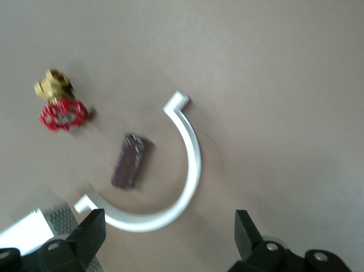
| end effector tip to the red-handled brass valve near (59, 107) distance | 18.0 cm |
